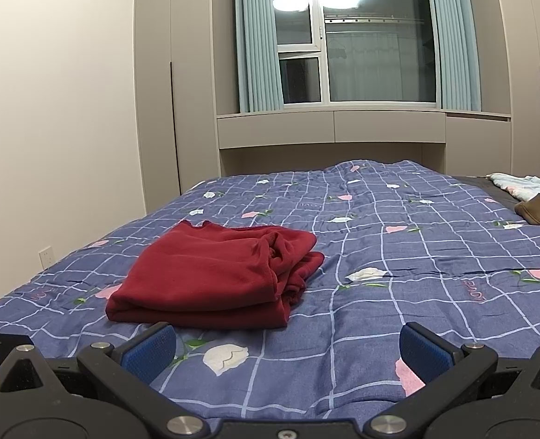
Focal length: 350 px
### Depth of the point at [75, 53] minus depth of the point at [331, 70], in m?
Looks like -1.09 m.

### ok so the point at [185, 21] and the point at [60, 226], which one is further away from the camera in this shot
My answer is the point at [185, 21].

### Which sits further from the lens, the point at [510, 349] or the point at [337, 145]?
I'd go with the point at [337, 145].

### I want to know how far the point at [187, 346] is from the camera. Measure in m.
0.32 m from the camera.

